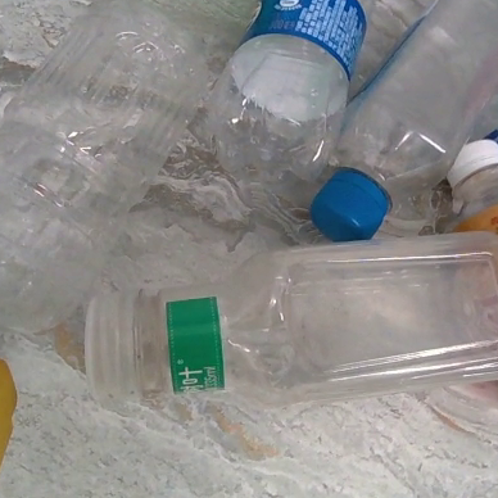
(1) If the arm picks up the blue cap at (x=351, y=206) and sets it down on the green label at (x=194, y=331), is its sideways motion in the image rightward?
Solution: no
(2) Suppose the blue cap at (x=351, y=206) and the green label at (x=194, y=331) trade spots. Would the blue cap at (x=351, y=206) then be the one farther right in the image?
Solution: no
